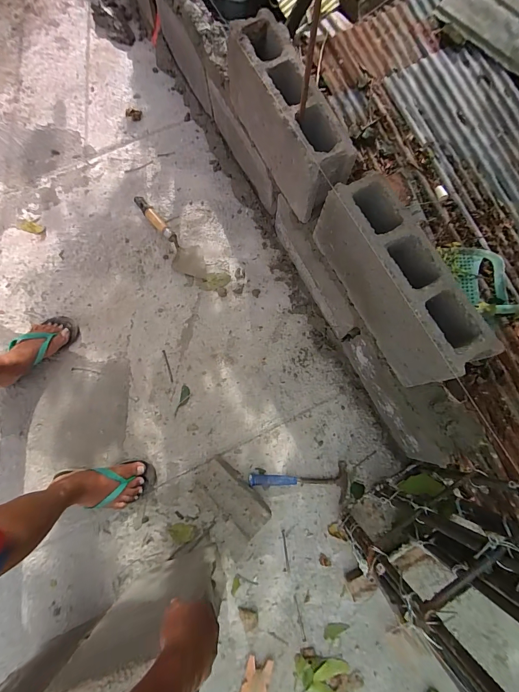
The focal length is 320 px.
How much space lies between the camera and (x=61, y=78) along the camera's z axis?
1.205 m

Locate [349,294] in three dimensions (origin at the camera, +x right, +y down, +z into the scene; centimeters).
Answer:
(20.8, -12.1, 73.0)

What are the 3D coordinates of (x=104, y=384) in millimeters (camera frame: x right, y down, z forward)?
(-444, 108, 950)

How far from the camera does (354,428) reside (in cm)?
93.7

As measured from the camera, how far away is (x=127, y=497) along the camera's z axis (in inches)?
34.54

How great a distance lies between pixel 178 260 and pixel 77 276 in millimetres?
325

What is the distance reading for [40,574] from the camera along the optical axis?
0.876 m

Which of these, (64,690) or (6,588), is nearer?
(64,690)

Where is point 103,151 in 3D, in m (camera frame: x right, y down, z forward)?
(-0.547, -0.686, 1.114)

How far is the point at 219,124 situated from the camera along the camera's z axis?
1035 millimetres

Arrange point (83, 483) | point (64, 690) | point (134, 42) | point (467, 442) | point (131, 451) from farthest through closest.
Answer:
point (134, 42) → point (131, 451) → point (83, 483) → point (467, 442) → point (64, 690)

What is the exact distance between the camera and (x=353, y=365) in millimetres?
918

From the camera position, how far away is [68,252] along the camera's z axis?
1.036 metres

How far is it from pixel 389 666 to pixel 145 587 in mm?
650

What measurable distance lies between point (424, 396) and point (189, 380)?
0.614 meters

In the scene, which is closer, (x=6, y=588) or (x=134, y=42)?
(x=6, y=588)

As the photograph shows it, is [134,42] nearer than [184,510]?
No

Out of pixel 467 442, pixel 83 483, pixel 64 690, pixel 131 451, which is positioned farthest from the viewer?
pixel 131 451

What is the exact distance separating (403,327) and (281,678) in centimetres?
91.3

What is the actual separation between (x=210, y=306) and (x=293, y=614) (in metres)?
0.853

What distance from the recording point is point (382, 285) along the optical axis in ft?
1.896

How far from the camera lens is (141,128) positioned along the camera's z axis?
1135 mm

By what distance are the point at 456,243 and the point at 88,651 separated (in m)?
2.774
